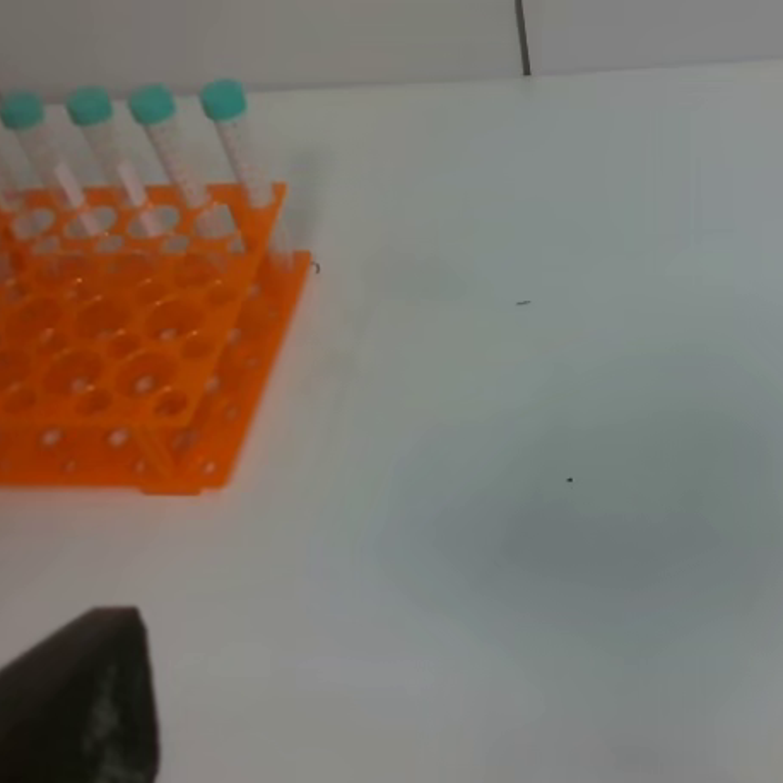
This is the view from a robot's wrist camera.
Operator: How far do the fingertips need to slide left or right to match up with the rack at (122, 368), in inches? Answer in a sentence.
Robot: With respect to the gripper tips, the lateral displacement of the rack at (122, 368) is 7.0 inches left.
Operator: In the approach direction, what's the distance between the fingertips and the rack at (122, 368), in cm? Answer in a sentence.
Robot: The rack at (122, 368) lies ahead of the gripper tips, along the gripper axis, by 34.2 centimeters.
